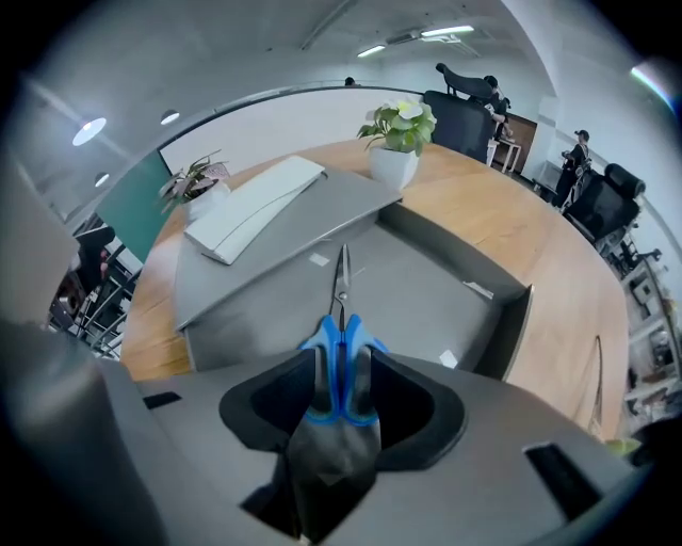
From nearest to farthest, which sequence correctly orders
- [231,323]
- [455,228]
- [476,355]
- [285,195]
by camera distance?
[476,355] → [231,323] → [285,195] → [455,228]

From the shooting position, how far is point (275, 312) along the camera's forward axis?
132mm

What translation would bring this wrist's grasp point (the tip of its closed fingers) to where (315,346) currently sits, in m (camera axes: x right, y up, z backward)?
(-0.014, -0.004, -0.011)

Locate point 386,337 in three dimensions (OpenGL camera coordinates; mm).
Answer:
(34, -50, -117)

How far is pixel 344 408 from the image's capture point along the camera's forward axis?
9.7 cm

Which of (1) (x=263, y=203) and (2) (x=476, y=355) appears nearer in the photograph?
(2) (x=476, y=355)

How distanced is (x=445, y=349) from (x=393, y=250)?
10.6 cm

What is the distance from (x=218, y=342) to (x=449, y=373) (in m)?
0.17

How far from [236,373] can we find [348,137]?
0.76 metres

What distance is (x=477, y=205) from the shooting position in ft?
0.71

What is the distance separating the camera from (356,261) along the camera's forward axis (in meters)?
0.16

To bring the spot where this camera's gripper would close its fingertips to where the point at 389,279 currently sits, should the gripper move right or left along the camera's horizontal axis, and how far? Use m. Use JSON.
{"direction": "right", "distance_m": 0.050}

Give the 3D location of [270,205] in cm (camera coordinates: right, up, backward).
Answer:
(-6.6, 6.2, -13.4)

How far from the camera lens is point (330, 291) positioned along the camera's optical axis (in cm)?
14.2

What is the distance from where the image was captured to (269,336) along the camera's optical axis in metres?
0.12

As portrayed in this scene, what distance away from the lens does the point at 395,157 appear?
0.651 feet

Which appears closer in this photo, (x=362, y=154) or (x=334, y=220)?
(x=334, y=220)

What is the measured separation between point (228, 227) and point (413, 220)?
170 millimetres

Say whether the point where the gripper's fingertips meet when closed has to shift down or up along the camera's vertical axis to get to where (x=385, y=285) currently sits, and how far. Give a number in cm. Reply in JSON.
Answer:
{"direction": "up", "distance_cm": 4.2}

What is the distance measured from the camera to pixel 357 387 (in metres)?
0.10

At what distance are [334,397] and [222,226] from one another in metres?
0.15

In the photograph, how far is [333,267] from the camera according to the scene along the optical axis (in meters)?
0.16

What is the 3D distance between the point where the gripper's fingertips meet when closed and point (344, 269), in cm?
7.2

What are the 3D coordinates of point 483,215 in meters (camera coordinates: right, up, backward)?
(0.221, 0.089, -0.198)

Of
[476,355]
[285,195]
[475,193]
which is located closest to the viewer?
[476,355]

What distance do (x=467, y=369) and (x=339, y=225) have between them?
0.15 meters

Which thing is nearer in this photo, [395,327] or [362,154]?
[395,327]
